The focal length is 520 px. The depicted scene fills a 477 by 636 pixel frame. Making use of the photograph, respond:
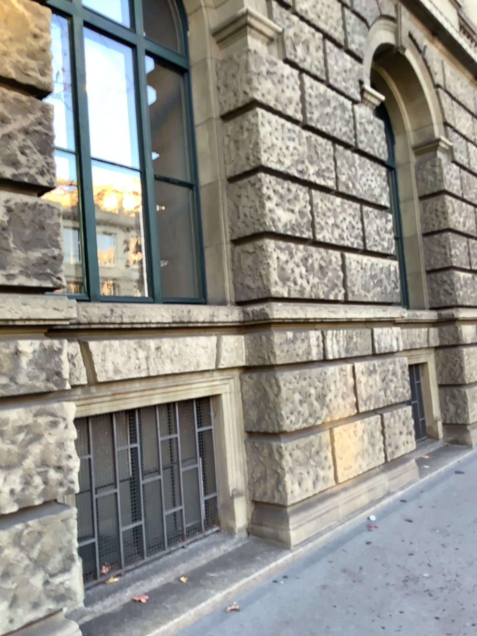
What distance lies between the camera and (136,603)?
3.00 meters

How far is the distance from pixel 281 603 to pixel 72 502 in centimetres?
144

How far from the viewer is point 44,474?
2.45 m

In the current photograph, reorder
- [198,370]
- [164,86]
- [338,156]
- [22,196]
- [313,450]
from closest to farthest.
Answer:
[22,196]
[198,370]
[313,450]
[164,86]
[338,156]

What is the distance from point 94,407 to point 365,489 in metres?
2.66

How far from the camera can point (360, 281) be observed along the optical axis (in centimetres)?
489

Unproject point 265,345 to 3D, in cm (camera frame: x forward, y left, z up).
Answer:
(410, -22, -27)

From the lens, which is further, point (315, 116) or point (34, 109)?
point (315, 116)

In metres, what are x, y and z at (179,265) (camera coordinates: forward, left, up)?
(4.84, 0.54, 0.42)

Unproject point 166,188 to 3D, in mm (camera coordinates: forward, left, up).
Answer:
(4840, 656, 1130)

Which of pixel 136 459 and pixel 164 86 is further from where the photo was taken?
pixel 164 86

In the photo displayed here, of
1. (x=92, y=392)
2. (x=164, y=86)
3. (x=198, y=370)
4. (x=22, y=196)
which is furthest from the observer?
(x=164, y=86)

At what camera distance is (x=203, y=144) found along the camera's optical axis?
426 cm

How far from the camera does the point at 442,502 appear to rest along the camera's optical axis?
454 cm

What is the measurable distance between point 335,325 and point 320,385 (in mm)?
564

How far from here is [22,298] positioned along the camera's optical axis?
96.8 inches

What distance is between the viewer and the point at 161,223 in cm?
488

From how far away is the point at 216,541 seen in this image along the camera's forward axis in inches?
148

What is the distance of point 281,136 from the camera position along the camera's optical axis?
167 inches

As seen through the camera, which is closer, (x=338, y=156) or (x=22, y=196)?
(x=22, y=196)

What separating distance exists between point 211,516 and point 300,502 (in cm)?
70

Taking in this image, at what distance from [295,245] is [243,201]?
0.56 meters

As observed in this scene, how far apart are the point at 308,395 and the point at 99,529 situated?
6.02 ft
